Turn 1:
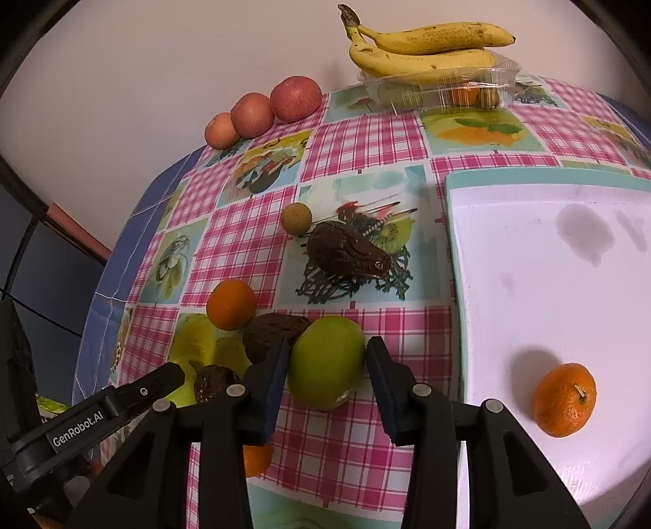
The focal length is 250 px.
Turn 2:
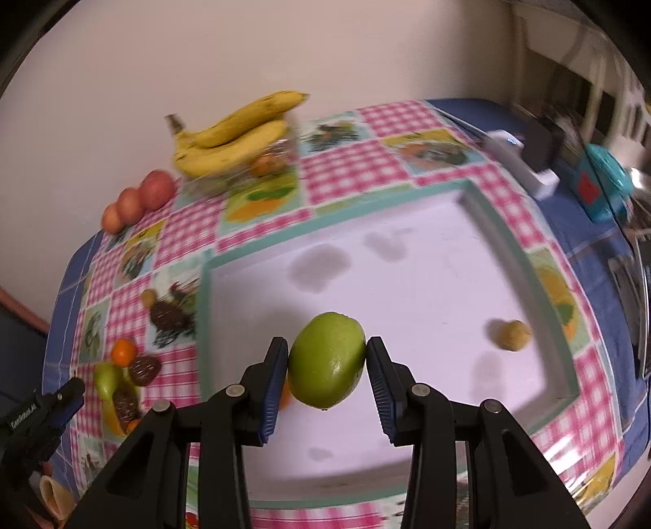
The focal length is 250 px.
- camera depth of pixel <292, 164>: 0.33m.
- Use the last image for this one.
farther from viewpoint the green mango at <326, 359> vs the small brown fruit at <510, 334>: The small brown fruit.
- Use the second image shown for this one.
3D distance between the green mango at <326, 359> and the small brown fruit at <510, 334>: 0.14m.
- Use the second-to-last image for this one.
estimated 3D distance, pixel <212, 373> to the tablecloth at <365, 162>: 0.21m.
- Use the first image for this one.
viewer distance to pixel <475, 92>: 0.17m.
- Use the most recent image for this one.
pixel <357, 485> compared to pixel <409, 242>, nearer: Pixel <357, 485>.
